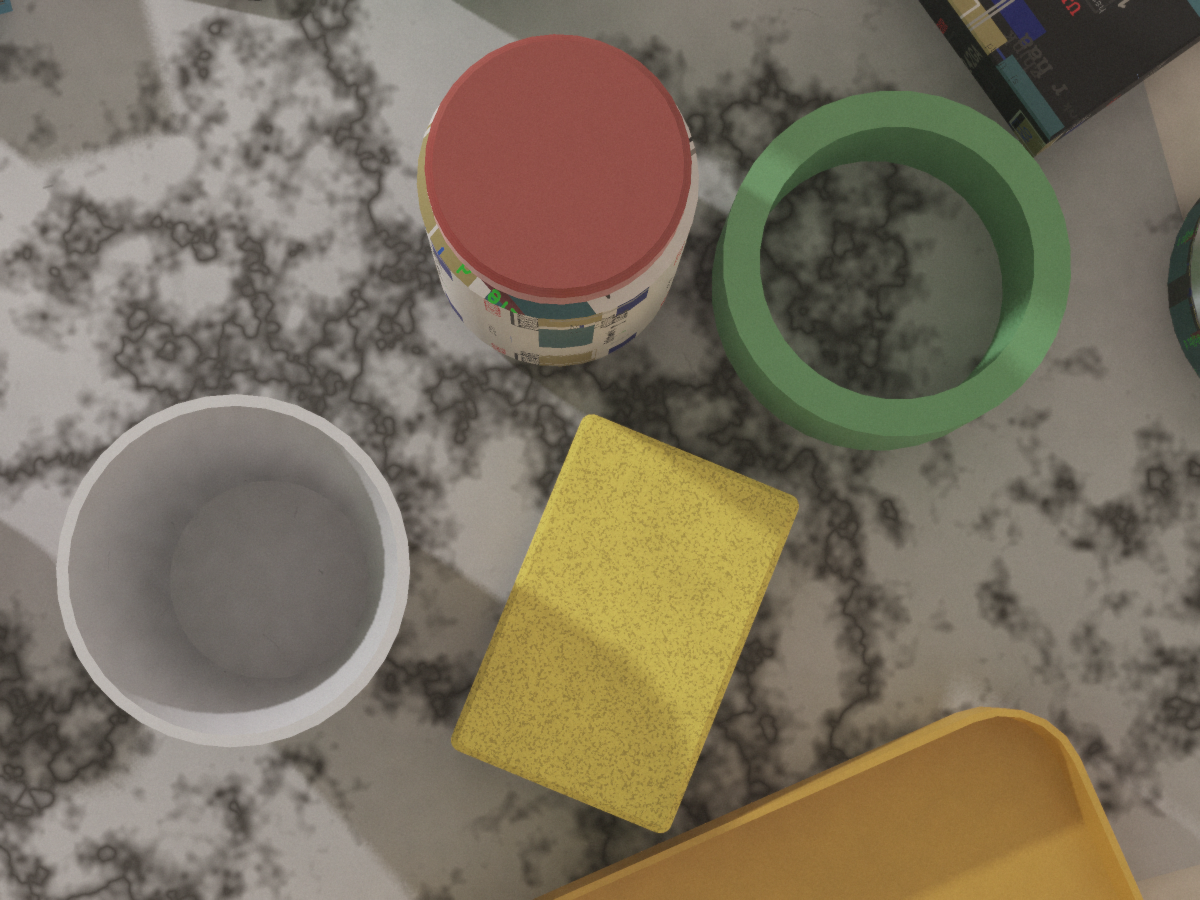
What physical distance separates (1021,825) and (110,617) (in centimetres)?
26.6

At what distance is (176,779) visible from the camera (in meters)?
0.714

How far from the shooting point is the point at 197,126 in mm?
730

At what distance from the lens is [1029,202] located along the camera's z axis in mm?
685

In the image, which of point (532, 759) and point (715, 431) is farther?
point (715, 431)

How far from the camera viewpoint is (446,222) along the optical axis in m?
0.601

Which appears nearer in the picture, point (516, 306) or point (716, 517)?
point (516, 306)

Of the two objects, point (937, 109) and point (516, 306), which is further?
point (937, 109)

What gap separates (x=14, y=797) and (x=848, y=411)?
263 mm

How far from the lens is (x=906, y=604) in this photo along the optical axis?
0.723 m

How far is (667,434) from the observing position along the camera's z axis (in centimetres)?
72.6

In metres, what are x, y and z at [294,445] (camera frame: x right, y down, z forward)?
(-0.083, -0.001, 0.670)

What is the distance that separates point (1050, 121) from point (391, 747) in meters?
0.261

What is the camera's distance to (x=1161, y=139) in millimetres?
739

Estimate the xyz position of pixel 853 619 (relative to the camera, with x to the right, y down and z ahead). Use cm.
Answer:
(7.4, 4.9, 72.2)

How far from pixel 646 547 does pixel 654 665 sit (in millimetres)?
33

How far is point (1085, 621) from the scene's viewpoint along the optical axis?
0.724 meters
